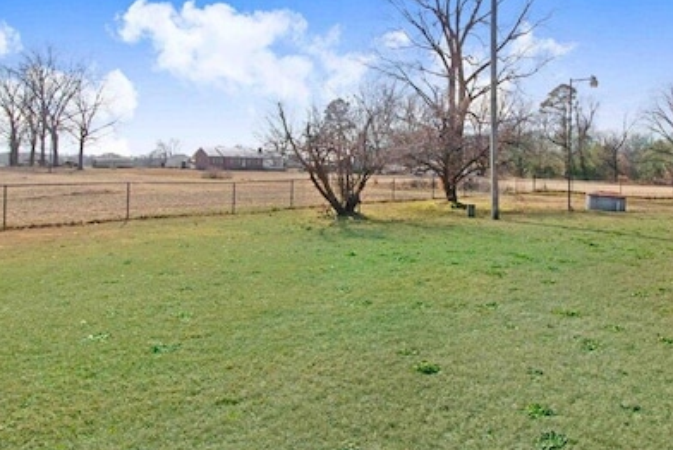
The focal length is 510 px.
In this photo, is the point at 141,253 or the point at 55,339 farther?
the point at 141,253

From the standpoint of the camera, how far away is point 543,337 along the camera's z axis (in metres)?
4.85

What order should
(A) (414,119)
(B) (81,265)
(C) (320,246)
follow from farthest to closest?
(A) (414,119) → (C) (320,246) → (B) (81,265)

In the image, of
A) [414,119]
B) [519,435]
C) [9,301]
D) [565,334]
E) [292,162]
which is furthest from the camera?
[414,119]

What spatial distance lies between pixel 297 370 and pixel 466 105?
21.7m

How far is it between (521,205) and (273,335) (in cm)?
1956

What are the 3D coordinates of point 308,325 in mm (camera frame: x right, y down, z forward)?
(-260, 1024, 5541)

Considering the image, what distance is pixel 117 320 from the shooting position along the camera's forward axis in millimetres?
5986

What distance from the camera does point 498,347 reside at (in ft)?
15.2

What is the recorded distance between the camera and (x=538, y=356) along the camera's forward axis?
436 cm

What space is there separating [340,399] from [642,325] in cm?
344

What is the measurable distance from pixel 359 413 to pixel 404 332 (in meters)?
1.76

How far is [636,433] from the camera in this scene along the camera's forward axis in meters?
2.99

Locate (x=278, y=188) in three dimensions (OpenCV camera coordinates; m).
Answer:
(-3.75, -2.62, 35.61)

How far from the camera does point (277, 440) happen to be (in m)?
3.22

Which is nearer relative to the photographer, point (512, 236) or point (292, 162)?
point (512, 236)

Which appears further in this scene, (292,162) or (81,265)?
(292,162)

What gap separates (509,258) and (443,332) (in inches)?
184

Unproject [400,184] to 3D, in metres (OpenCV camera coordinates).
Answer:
(4.78, -2.98, 36.68)

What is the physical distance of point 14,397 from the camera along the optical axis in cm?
406

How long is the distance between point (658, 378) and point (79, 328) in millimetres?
5380

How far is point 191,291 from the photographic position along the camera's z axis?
7307 mm

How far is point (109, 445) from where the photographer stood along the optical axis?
3.27m
